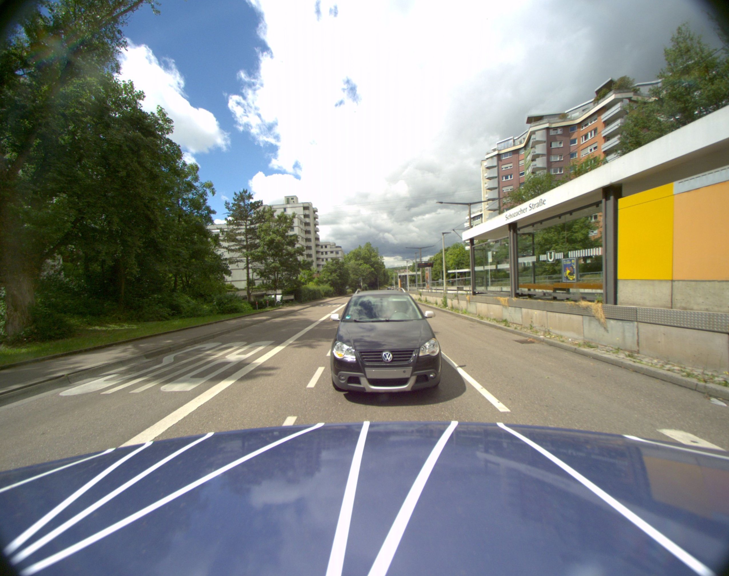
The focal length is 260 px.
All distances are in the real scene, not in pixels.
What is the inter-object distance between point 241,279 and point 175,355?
6015 centimetres

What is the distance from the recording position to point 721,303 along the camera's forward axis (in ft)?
11.6

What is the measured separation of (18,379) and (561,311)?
11.8 meters

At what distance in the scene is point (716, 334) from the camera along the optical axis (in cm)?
356

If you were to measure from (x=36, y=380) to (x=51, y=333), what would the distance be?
189 inches

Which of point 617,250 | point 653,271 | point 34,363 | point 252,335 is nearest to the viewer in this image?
point 653,271

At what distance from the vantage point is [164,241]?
1567cm

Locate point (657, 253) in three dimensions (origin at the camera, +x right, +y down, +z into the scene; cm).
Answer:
(492, -57, 433)

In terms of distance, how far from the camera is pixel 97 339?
28.0 ft

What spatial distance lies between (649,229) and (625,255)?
61cm

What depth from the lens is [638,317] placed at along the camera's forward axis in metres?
4.63

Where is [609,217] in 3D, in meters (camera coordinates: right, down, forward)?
(4.91, -1.41, 5.18)

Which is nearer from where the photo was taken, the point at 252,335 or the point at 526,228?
the point at 526,228

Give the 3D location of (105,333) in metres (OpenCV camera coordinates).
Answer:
(-10.57, 1.87, 10.69)

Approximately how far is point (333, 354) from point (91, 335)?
12521 millimetres

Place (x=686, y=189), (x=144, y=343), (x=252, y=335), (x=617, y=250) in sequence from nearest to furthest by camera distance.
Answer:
1. (x=686, y=189)
2. (x=617, y=250)
3. (x=144, y=343)
4. (x=252, y=335)

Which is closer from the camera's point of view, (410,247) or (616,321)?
(616,321)

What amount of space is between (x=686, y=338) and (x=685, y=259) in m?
1.21

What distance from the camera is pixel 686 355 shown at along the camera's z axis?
3.92 m

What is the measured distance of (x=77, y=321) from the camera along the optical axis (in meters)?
11.5

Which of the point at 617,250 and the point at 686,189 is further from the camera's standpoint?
the point at 617,250

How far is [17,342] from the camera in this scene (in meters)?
7.77

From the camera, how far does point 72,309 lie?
40.6 feet
